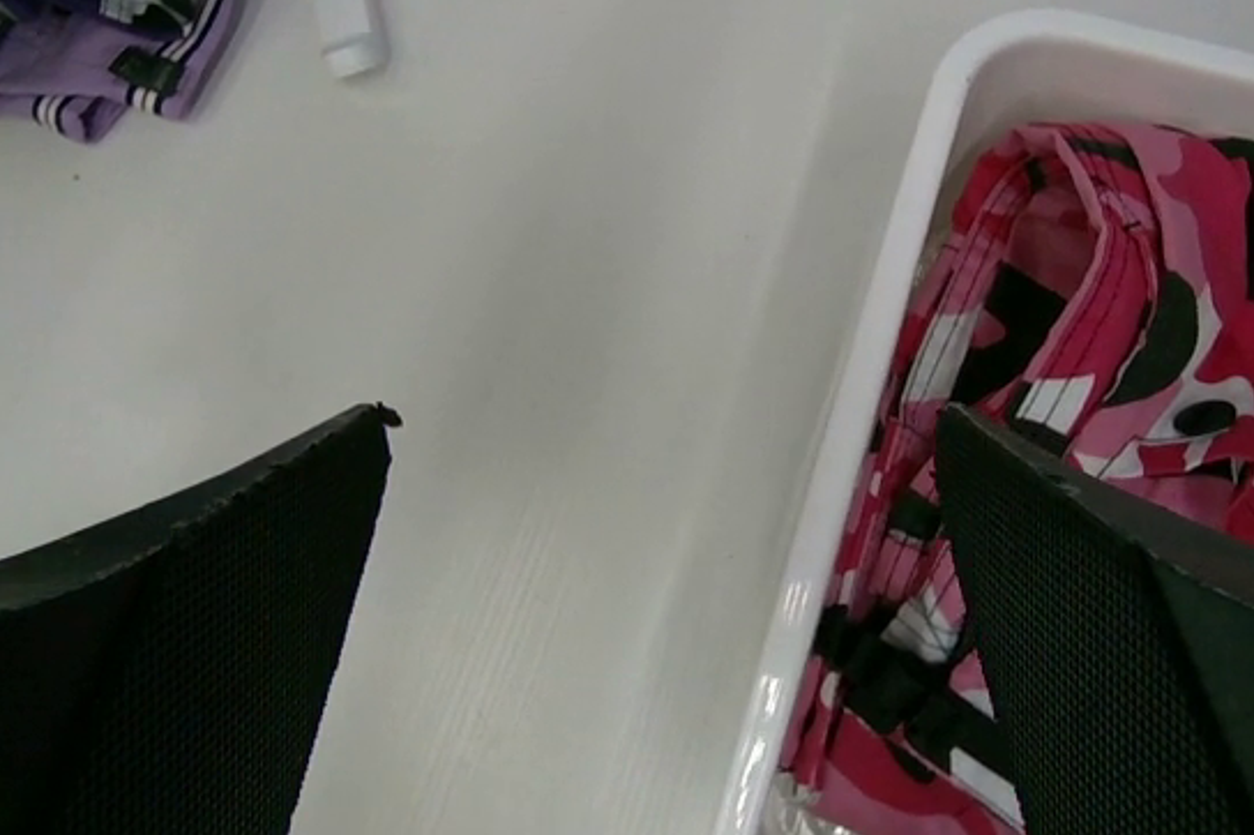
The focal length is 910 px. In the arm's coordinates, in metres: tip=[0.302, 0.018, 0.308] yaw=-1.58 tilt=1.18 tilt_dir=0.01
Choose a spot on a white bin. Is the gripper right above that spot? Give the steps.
White bin: at (1038, 65)
Where the gripper would land: (688, 527)
Offset right in the picture ≈ 0.126 m
Offset up in the picture ≈ 0.148 m
Picture right, in the arm's axes = (cos(yaw), sin(yaw)) = (cos(-1.58), sin(-1.58)) = (-0.009, -1.000)
Picture up, in the arm's axes = (-sin(yaw), cos(yaw)) = (1.000, -0.009)
Move = offset right × picture right + offset up × picture up = 0.126 × (-0.009, -1.000) + 0.148 × (1.000, -0.009) = (0.147, -0.127) m
Target = tip + move = (0.302, 0.018) + (0.147, -0.127) = (0.449, -0.109) m
Length of the move = √(0.147² + (-0.127)²) = 0.194 m
Lined up (within 0.02 m)? 0.194 ≥ 0.02, so no
